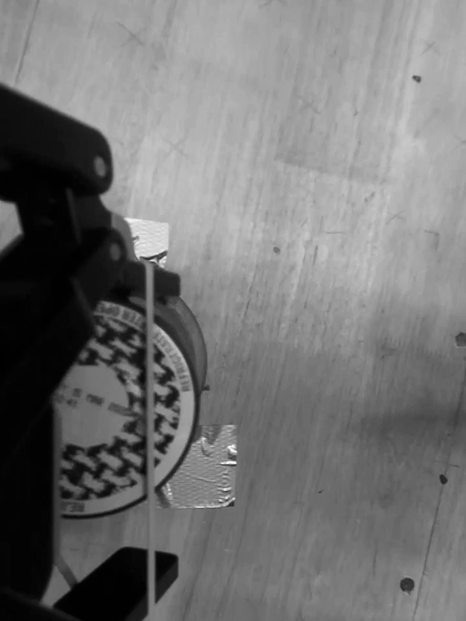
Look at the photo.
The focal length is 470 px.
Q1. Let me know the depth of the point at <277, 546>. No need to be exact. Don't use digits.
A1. two hundred seventy-nine millimetres

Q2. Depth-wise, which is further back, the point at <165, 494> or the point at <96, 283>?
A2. the point at <165, 494>

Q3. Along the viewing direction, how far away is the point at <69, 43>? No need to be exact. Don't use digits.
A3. two hundred seventy-three millimetres

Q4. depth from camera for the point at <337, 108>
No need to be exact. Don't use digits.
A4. two hundred ninety-nine millimetres

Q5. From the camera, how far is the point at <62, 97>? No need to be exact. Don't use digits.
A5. two hundred seventy-one millimetres

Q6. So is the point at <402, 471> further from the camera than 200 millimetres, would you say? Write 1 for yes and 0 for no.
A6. 1

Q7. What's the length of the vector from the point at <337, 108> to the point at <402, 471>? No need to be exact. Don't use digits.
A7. two hundred twenty-eight millimetres

